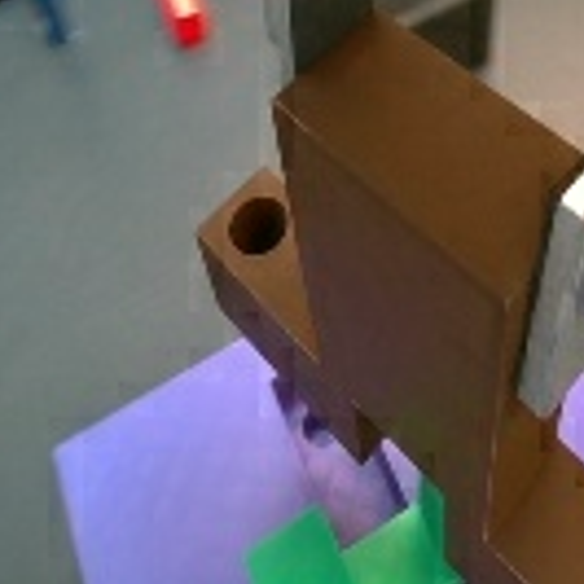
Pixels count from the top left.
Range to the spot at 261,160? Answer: 468 mm.
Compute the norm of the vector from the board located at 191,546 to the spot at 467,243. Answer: 203 mm.
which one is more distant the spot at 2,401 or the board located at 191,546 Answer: The spot at 2,401.
